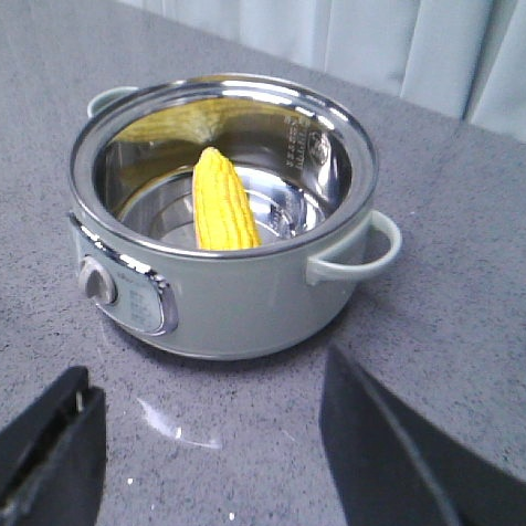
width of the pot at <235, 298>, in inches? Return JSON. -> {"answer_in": 8.5}
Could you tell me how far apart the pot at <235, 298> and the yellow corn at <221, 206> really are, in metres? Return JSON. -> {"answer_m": 0.102}
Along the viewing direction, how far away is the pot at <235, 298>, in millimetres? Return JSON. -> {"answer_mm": 363}
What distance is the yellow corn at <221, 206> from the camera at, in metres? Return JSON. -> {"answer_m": 0.439}
